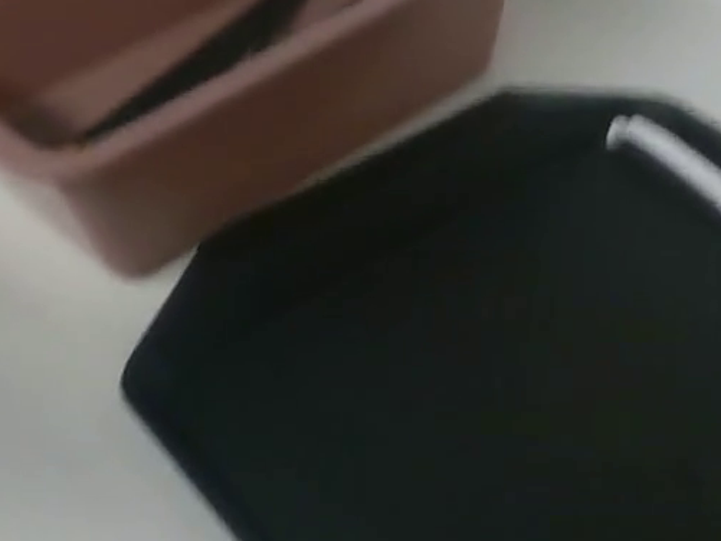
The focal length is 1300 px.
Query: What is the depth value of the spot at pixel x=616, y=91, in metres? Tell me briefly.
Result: The spot at pixel x=616, y=91 has a depth from the camera of 0.690 m.
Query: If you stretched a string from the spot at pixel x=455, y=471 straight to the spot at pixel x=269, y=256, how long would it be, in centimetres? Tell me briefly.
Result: Straight-line distance, the spot at pixel x=455, y=471 to the spot at pixel x=269, y=256: 14.5 cm.
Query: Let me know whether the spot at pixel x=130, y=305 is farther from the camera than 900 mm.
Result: No.
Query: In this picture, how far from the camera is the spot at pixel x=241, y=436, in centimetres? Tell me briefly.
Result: From where the picture was taken, the spot at pixel x=241, y=436 is about 53.3 cm away.
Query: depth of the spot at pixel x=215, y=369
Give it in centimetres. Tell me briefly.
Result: The distance from the camera to the spot at pixel x=215, y=369 is 56.5 cm.
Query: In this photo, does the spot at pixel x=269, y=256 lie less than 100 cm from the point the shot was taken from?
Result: Yes.
